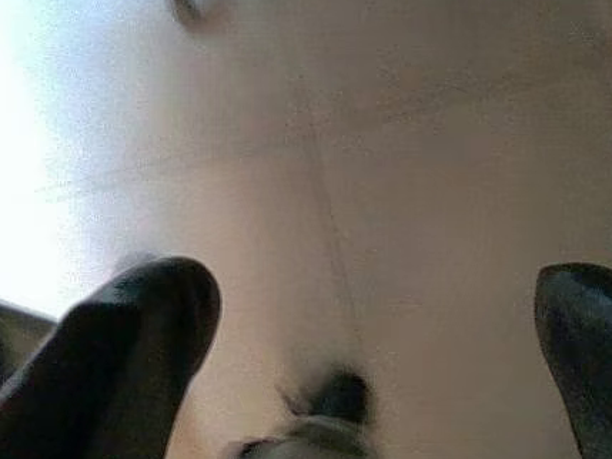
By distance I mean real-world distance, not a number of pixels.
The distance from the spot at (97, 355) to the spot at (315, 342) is 58.1 centimetres.
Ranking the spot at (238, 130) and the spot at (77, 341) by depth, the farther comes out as the spot at (238, 130).
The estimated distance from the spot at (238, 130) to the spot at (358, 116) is 13.5 centimetres.
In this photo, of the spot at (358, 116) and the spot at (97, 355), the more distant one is the spot at (358, 116).
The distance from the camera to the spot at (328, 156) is 63.7 centimetres.
